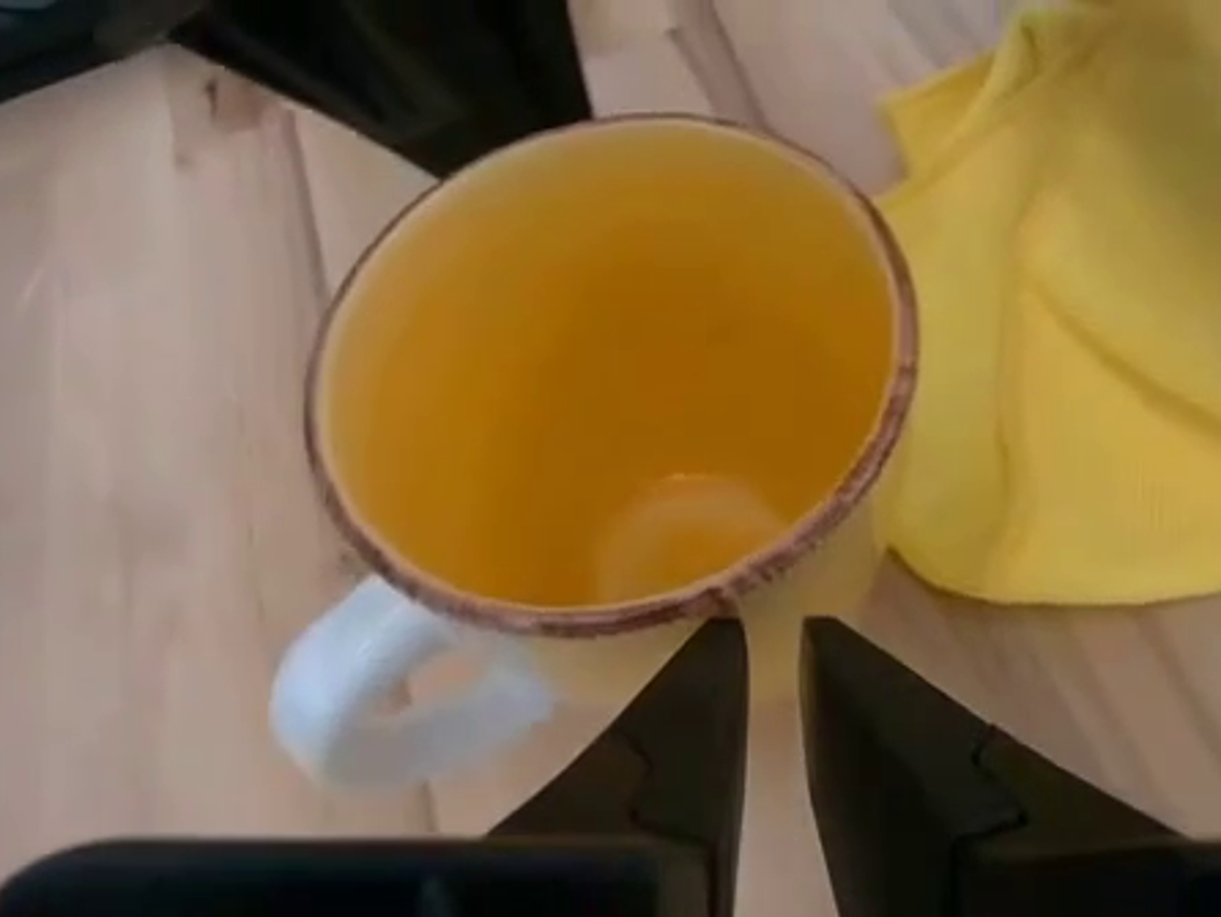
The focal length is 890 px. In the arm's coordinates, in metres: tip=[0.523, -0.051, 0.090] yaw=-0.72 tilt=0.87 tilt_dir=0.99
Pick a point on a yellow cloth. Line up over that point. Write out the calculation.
Yellow cloth: at (1214, 182)
Where the gripper would land: (821, 789)
Gap right in the image ≈ 0.104 m
Gap up in the image ≈ 0.133 m
Image right, in the arm's axes = (cos(yaw), sin(yaw)) = (cos(-0.72), sin(-0.72)) = (0.752, -0.659)
Image up, in the arm's axes = (-sin(yaw), cos(yaw)) = (0.659, 0.752)
Move = gap right × image right + gap up × image up = 0.104 × (0.752, -0.659) + 0.133 × (0.659, 0.752) = (0.166, 0.031) m
Goal = tip + move = (0.523, -0.051) + (0.166, 0.031) = (0.689, -0.020) m
Distance to move = √(0.166² + 0.031²) = 0.169 m
Already lined up (within 0.02 m)? 0.169 ≥ 0.02, so no
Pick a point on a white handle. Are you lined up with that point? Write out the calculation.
White handle: at (351, 661)
Where the gripper would land: (821, 789)
Gap right in the image ≈ -0.064 m
Gap up in the image ≈ 0.005 m
Image right, in the arm's axes = (cos(yaw), sin(yaw)) = (cos(-0.72), sin(-0.72)) = (0.752, -0.659)
Image up, in the arm's axes = (-sin(yaw), cos(yaw)) = (0.659, 0.752)
Move = gap right × image right + gap up × image up = -0.064 × (0.752, -0.659) + 0.005 × (0.659, 0.752) = (-0.045, 0.046) m
Goal = tip + move = (0.523, -0.051) + (-0.045, 0.046) = (0.478, -0.005) m
Distance to move = √((-0.045)² + 0.046²) = 0.064 m
Lined up (within 0.02 m)? 0.064 ≥ 0.02, so no
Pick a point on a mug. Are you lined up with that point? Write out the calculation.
Mug: at (617, 354)
Where the gripper would land: (821, 789)
Gap right in the image ≈ -0.032 m
Gap up in the image ≈ 0.069 m
Image right, in the arm's axes = (cos(yaw), sin(yaw)) = (cos(-0.72), sin(-0.72)) = (0.752, -0.659)
Image up, in the arm's axes = (-sin(yaw), cos(yaw)) = (0.659, 0.752)
Move = gap right × image right + gap up × image up = -0.032 × (0.752, -0.659) + 0.069 × (0.659, 0.752) = (0.021, 0.073) m
Goal = tip + move = (0.523, -0.051) + (0.021, 0.073) = (0.544, 0.022) m
Distance to move = √(0.021² + 0.073²) = 0.076 m
Lined up (within 0.02 m)? 0.076 ≥ 0.02, so no
